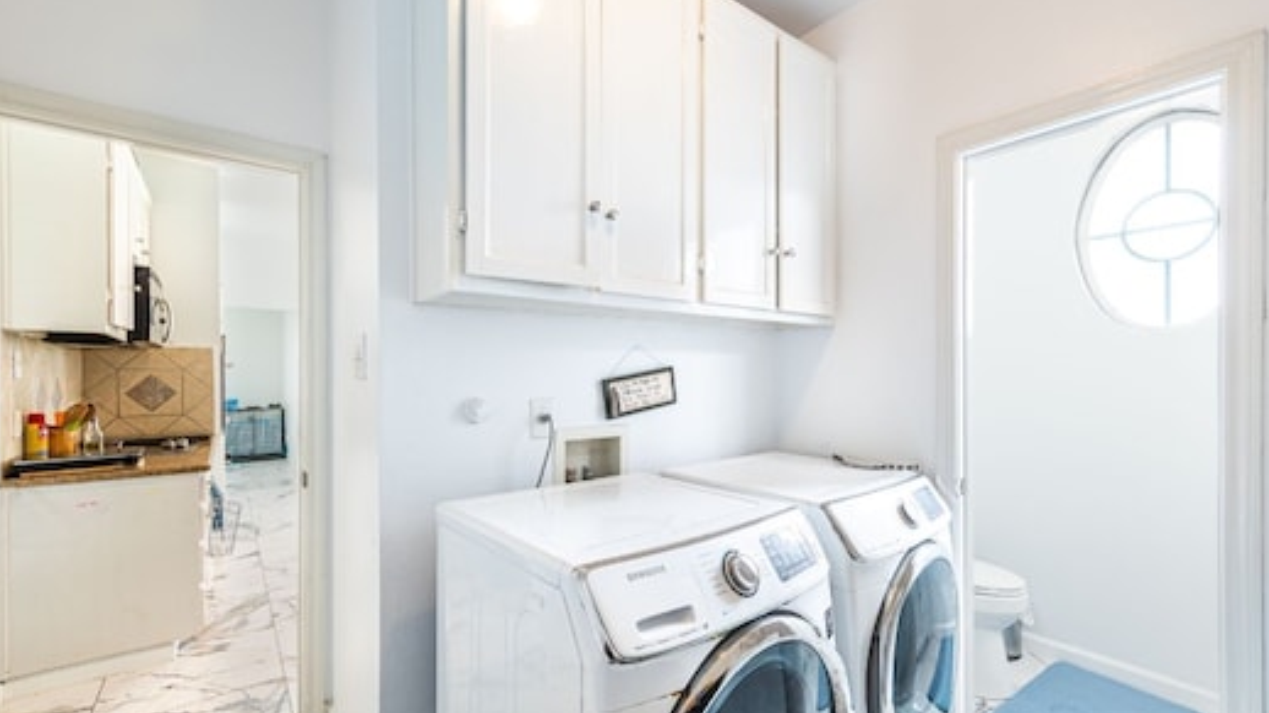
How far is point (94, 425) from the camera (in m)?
2.946
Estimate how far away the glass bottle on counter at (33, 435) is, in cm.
253.1
